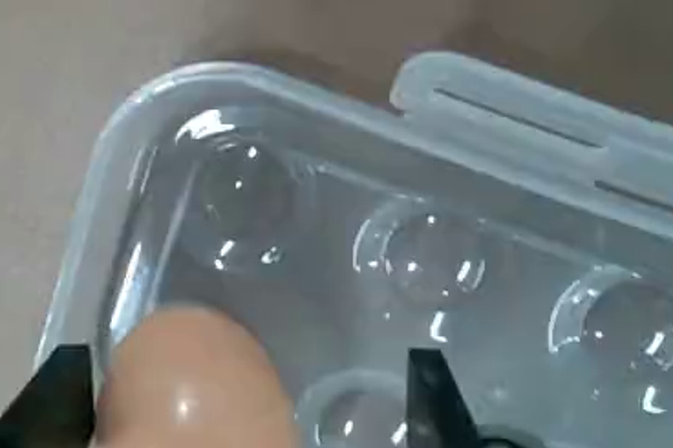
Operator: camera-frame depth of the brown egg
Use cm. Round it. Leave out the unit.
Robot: 13
